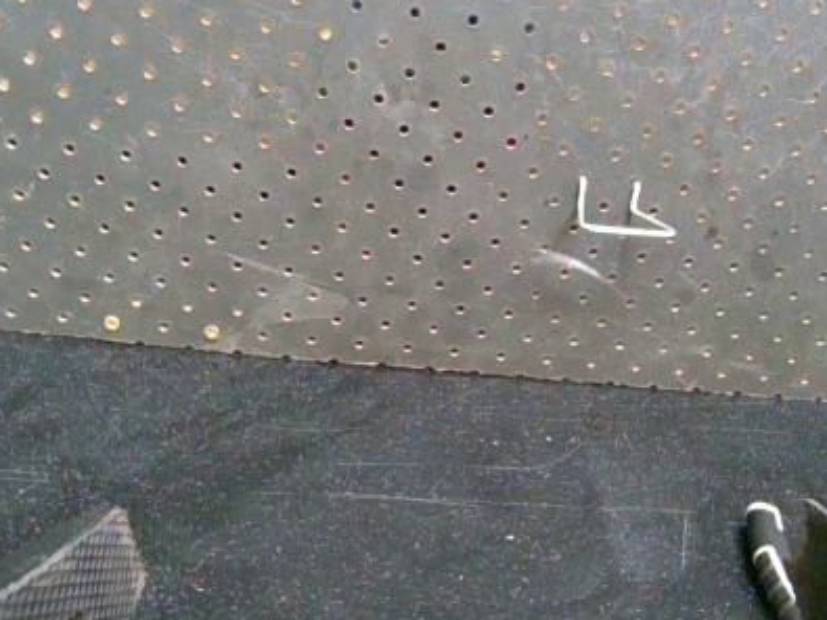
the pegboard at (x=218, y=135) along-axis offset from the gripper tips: 9.6 in
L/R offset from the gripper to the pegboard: left 4.9 in
